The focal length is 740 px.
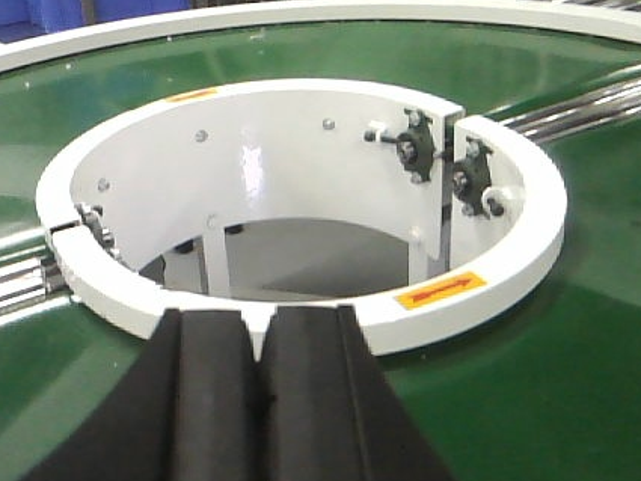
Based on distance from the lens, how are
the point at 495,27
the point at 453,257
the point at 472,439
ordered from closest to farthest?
the point at 472,439 → the point at 453,257 → the point at 495,27

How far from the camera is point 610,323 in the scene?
26.69 inches

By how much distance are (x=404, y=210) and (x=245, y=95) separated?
30.2 centimetres

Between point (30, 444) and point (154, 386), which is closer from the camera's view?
point (154, 386)

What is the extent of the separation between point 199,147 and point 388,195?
299 mm

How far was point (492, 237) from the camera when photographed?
0.933m

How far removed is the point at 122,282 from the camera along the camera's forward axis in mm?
681

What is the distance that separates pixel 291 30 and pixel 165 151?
1.921 ft

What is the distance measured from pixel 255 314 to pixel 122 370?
4.86 inches

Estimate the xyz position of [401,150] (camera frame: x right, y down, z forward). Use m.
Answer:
(0.114, -0.127, 1.045)

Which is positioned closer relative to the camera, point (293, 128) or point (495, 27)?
point (293, 128)

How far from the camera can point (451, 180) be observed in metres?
1.037

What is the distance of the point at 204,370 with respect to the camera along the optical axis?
106 mm

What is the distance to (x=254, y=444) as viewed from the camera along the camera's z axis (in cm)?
9.5

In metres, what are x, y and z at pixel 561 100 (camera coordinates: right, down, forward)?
(0.357, -0.210, 1.130)

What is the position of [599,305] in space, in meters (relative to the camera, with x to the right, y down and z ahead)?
(0.247, 0.056, 0.700)

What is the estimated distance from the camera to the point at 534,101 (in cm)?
113.5

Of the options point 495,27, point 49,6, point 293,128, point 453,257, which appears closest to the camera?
point 453,257

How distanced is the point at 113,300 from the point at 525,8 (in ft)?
3.643

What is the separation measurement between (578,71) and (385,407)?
48.67 inches

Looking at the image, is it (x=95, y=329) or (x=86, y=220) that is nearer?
(x=95, y=329)

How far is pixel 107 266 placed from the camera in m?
0.709

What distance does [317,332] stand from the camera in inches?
4.56
